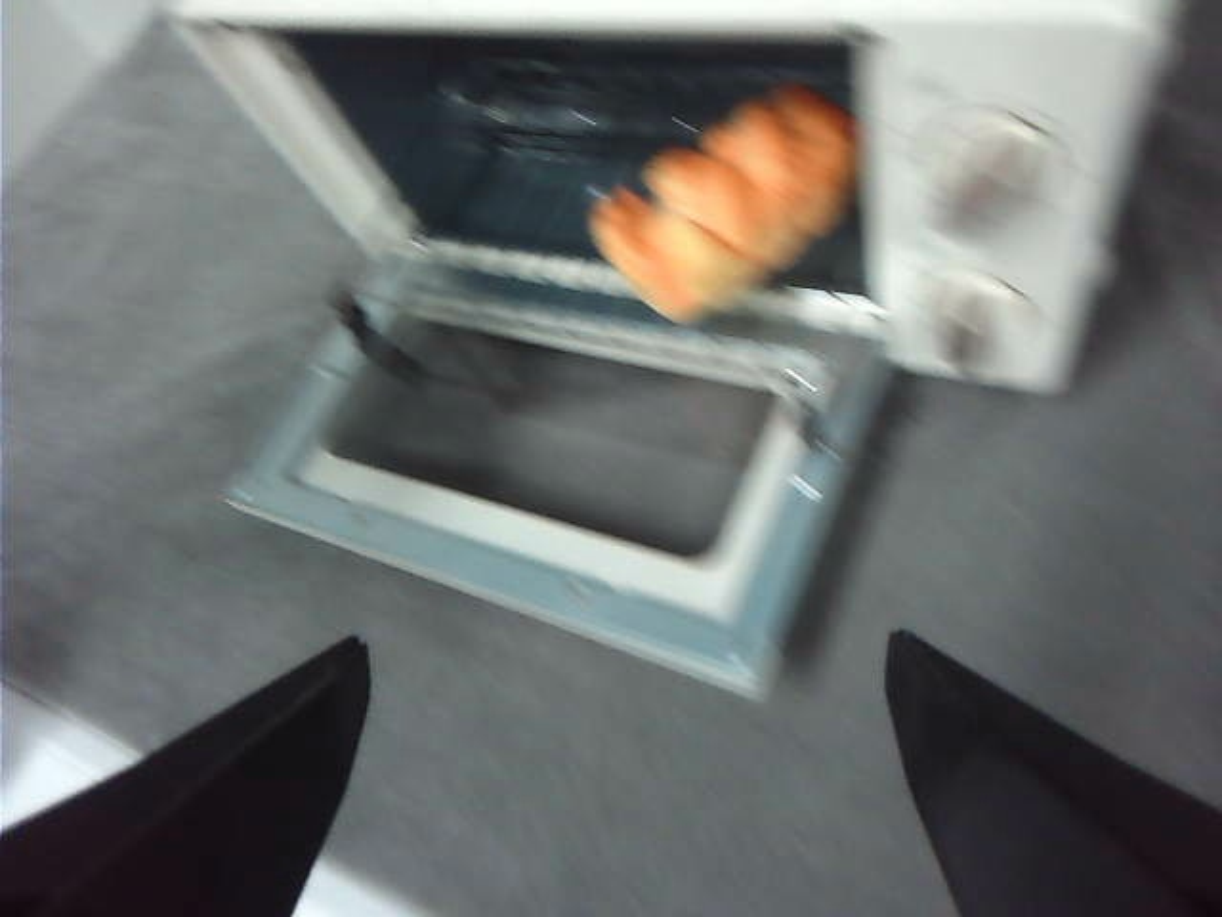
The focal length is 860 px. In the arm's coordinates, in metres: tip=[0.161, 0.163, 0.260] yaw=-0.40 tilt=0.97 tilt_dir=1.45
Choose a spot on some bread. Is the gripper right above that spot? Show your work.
Bread: pixel (736, 191)
Where the gripper would land: (868, 863)
Offset right in the picture ≈ 0.000 m
Offset up in the picture ≈ 0.214 m
Picture right, in the arm's axes = (cos(yaw), sin(yaw)) = (cos(-0.40), sin(-0.40)) = (0.921, -0.389)
Picture up, in the arm's axes = (-sin(yaw), cos(yaw)) = (0.389, 0.921)
Move = offset right × picture right + offset up × picture up = 0.000 × (0.921, -0.389) + 0.214 × (0.389, 0.921) = (0.083, 0.197) m
Goal = tip + move = (0.161, 0.163) + (0.083, 0.197) = (0.244, 0.360) m
Length of the move = √(0.083² + 0.197²) = 0.214 m
Lined up (within 0.02 m)? 0.214 ≥ 0.02, so no
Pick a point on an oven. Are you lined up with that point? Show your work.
Oven: pixel (1012, 174)
Where the gripper would land: (868, 863)
Offset right in the picture ≈ 0.087 m
Offset up in the picture ≈ 0.170 m
Picture right, in the arm's axes = (cos(yaw), sin(yaw)) = (cos(-0.40), sin(-0.40)) = (0.921, -0.389)
Picture up, in the arm's axes = (-sin(yaw), cos(yaw)) = (0.389, 0.921)
Move = offset right × picture right + offset up × picture up = 0.087 × (0.921, -0.389) + 0.170 × (0.389, 0.921) = (0.146, 0.123) m
Goal = tip + move = (0.161, 0.163) + (0.146, 0.123) = (0.307, 0.286) m
Length of the move = √(0.146² + 0.123²) = 0.191 m
Lined up (within 0.02 m)? 0.191 ≥ 0.02, so no
